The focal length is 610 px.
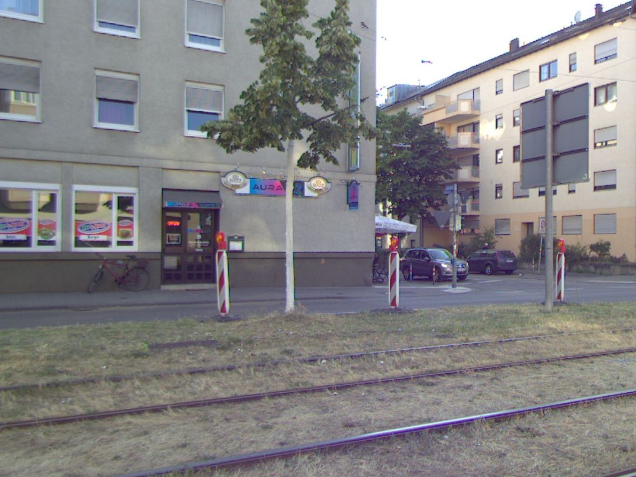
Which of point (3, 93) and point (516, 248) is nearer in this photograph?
point (3, 93)

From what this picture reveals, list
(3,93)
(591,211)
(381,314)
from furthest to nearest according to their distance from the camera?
(591,211) → (3,93) → (381,314)

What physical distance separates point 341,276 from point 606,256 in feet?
65.5

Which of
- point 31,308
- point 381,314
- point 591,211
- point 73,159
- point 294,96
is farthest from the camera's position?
point 591,211

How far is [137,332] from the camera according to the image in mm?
8836

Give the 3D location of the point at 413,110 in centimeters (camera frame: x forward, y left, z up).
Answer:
(5695, -918, 1170)

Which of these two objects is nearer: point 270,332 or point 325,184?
point 270,332

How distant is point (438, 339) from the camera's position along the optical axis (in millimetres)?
8393

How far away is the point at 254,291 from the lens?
59.5 ft

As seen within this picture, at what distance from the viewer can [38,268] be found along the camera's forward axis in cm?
1868

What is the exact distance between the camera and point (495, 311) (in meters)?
10.8

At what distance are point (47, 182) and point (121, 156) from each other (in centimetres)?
205

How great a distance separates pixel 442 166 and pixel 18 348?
155ft

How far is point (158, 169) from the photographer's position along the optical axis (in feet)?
64.8

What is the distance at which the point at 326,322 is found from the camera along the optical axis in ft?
32.5

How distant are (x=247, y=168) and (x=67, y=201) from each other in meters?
5.25

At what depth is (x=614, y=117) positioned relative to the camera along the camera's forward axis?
36.5 m

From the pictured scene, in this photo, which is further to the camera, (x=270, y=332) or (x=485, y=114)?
(x=485, y=114)

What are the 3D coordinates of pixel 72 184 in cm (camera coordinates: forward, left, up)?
(1898, 691, 151)

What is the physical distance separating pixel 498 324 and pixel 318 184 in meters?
12.8

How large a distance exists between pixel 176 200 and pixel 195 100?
10.7ft

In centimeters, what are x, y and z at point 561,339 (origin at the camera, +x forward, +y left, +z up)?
(815, -344, -138)

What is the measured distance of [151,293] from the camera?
17.4m
